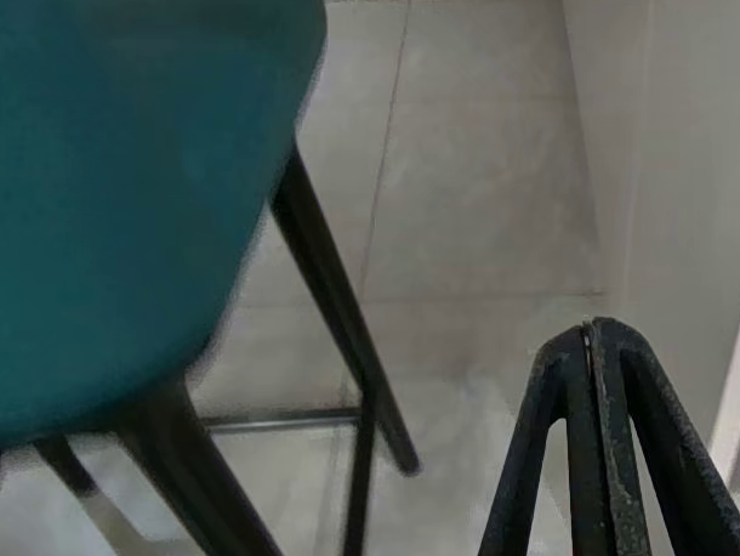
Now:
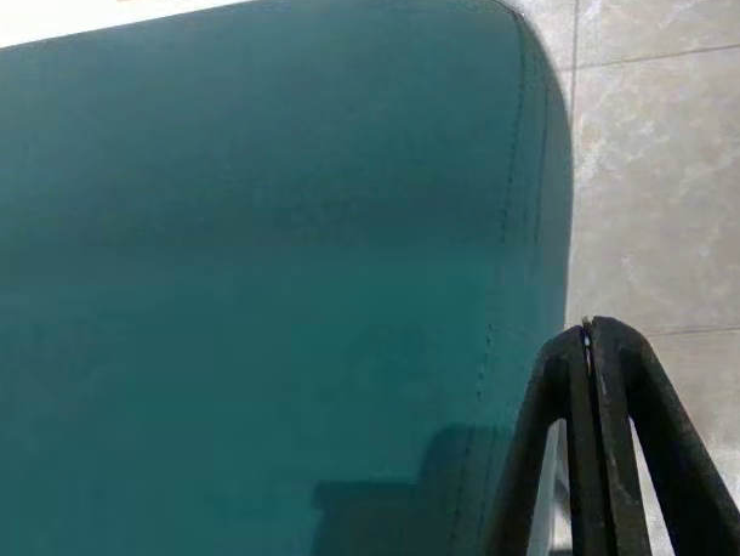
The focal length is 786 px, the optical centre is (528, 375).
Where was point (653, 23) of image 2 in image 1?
[461, 74]
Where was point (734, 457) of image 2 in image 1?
[486, 385]
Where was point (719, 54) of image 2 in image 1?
[511, 102]
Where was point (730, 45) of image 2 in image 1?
[520, 96]
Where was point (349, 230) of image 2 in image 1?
[175, 35]
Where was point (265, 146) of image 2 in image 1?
[131, 1]
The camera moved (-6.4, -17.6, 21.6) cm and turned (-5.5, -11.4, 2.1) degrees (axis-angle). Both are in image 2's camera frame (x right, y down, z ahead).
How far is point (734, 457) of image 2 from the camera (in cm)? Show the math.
Same point in image 1: (486, 385)
Lens distortion: small
Without the rotation = (486, 385) rotated by (5.5, 11.4, -2.1) degrees = (642, 308)
Shift in y = 308 - 457 = -149 px
Pixels from centre = 308 - 375 = -67 px
Depth = (focal length × move down - pixels from centre × move ahead) / shift = (786 × (-17.6) - (-67) × 21.6) / (-149) = (-13833.6 - (-1447.2)) / (-149) = -12386.4 / (-149) = 83.1 cm
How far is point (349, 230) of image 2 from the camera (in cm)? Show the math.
Same point in image 1: (175, 35)
Lens distortion: small
Without the rotation = (175, 35) rotated by (5.5, 11.4, -2.1) degrees = (325, -21)
Shift in y = -21 - 230 = -251 px
Pixels from centre = -21 - 375 = -396 px
Depth = (focal length × move down - pixels from centre × move ahead) / shift = (786 × (-17.6) - (-396) × 21.6) / (-251) = (-13833.6 - (-8553.6)) / (-251) = -5280 / (-251) = 21.0 cm
